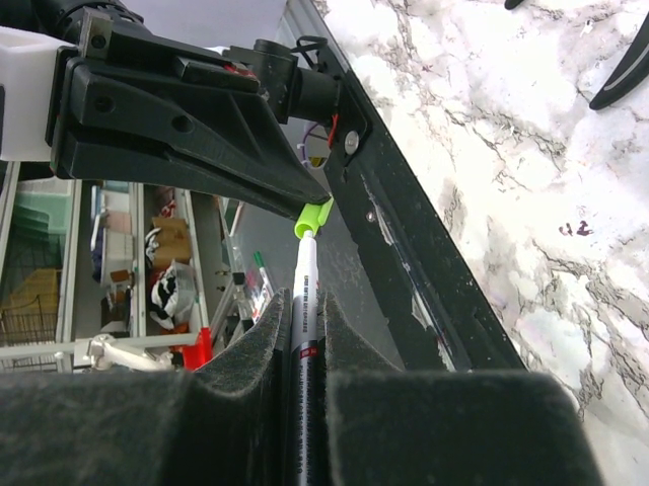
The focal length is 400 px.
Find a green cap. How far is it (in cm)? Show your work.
Location: (314, 215)
Endpoints: (302, 211), (324, 222)
Size in the image = √((324 − 302)² + (222 − 211)²) = 25 px
Actual size ≈ 1.3 cm
Depth = focal length × actual size ÷ size in the image = 400 × 1.3 ÷ 25 = 20.8 cm
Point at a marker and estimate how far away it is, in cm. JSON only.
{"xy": [307, 301], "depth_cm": 13.1}
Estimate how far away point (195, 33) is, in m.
0.69
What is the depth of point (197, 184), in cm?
20.2
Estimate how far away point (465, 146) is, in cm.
34.4
